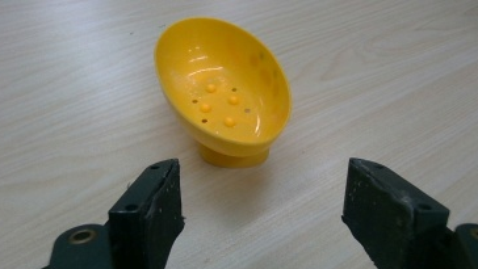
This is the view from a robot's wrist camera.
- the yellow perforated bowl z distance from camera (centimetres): 21.8
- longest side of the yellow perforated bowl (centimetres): 11.6
